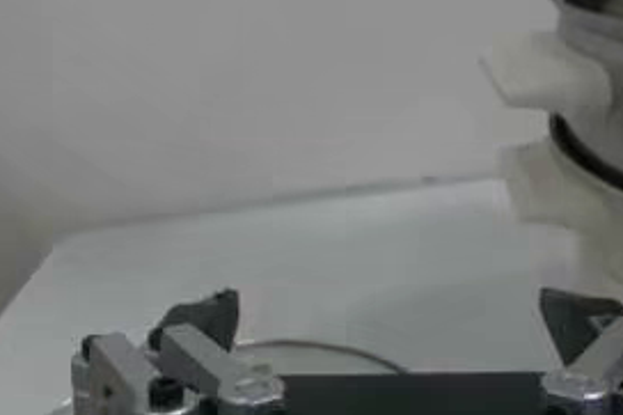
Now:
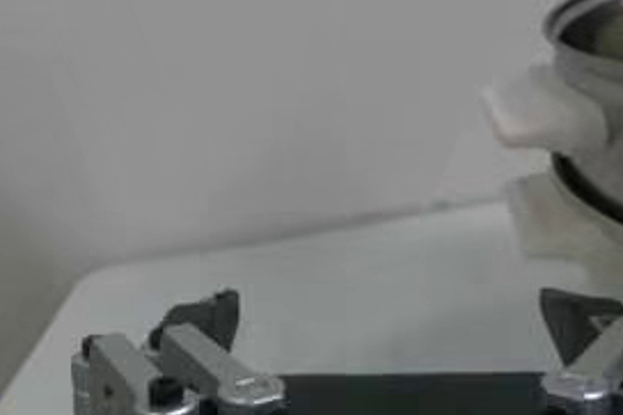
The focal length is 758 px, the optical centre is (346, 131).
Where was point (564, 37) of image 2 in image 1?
[570, 0]
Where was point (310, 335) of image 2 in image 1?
[291, 302]
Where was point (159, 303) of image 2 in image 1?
[139, 265]
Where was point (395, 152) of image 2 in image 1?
[385, 125]
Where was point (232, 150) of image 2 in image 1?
[220, 114]
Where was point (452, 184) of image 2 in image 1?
[441, 160]
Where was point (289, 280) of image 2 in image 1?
[273, 248]
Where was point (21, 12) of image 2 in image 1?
out of view
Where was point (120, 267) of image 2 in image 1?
[100, 228]
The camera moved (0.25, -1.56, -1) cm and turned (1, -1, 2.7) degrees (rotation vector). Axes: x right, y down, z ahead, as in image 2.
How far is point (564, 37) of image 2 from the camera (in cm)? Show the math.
Same point in image 1: (570, 0)
Lens distortion: small
With the camera's turn undone = (570, 0) rotated by (-1, 1, -2.7) degrees = (578, 2)
Shift in y = 2 - 37 = -35 px
Pixels from centre = 2 - 131 = -129 px
Depth = (focal length × move down - pixels from centre × move ahead) / shift = (758 × (-1.56) - (-129) × (-1)) / (-35) = (-1182.48 - 129) / (-35) = -1311.48 / (-35) = 37.5 cm
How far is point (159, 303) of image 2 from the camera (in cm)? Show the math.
Same point in image 1: (139, 265)
Lens distortion: small
With the camera's turn undone = (139, 265) rotated by (-1, 1, -2.7) degrees = (159, 287)
Shift in y = 287 - 303 = -16 px
Pixels from centre = 287 - 131 = 156 px
Depth = (focal length × move down - pixels from centre × move ahead) / shift = (758 × (-1.56) - 156 × (-1)) / (-16) = (-1182.48 - (-156)) / (-16) = -1026.48 / (-16) = 64.2 cm
